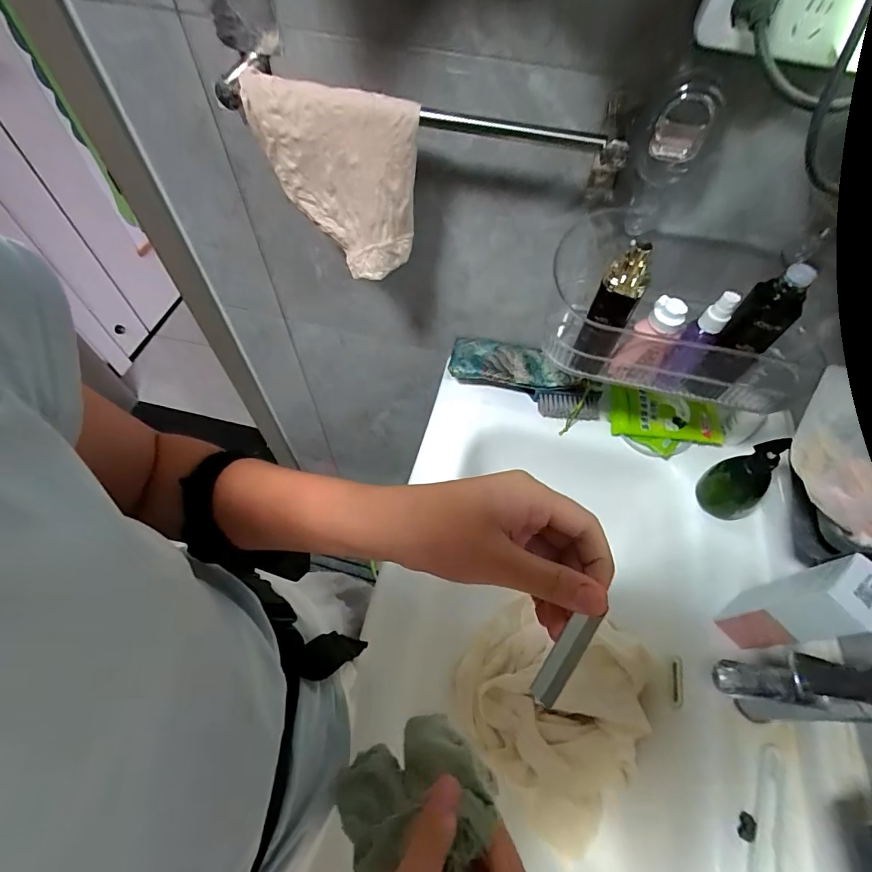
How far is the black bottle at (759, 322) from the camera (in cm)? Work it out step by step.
Opposite edges: (812, 265), (689, 391)
Actual span ≈ 16.8 cm
Span in pixels = √((812 − 689)² + (391 − 265)²) = 176 px
Focal length ≈ 450 px
Depth = focal length × actual span ÷ span in pixels = 450 × 16.8 ÷ 176 = 43.0 cm
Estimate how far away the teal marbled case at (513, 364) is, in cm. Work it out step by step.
Opposite edges: (448, 364), (578, 383)
Actual span ≈ 19.4 cm
Span in pixels = √((578 − 448)² + (383 − 364)²) = 131 px
Depth = focal length × actual span ÷ span in pixels = 450 × 19.4 ÷ 131 = 66.6 cm
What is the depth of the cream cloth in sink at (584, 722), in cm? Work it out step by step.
Opposite edges: (531, 602), (533, 828)
Actual span ≈ 28.4 cm
Span in pixels = √((533 − 531)² + (828 − 602)²) = 226 px
Depth = focal length × actual span ÷ span in pixels = 450 × 28.4 ÷ 226 = 56.5 cm
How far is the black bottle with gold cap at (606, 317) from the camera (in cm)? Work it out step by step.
Opposite edges: (646, 242), (577, 371)
Actual span ≈ 14.5 cm
Span in pixels = √((646 − 577)² + (371 − 242)²) = 146 px
Depth = focal length × actual span ÷ span in pixels = 450 × 14.5 ÷ 146 = 44.7 cm
